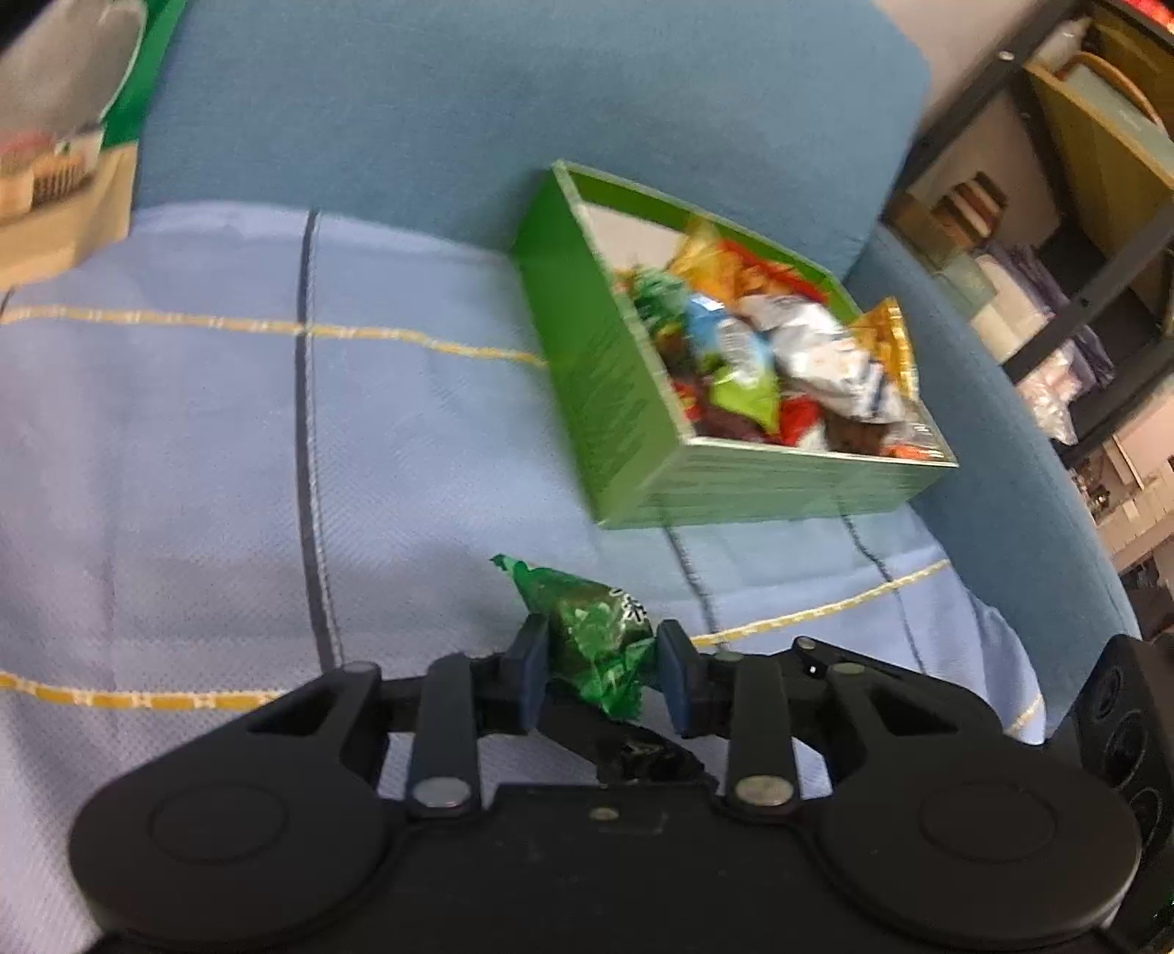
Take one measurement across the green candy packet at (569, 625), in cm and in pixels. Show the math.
Actual size ≈ 2.8 cm
Edges: (554, 678), (584, 578)
Size in the image = √((584 − 554)² + (678 − 578)²) = 104 px
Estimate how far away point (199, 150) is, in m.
0.177
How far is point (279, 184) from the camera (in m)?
0.217
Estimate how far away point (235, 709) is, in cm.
11.8
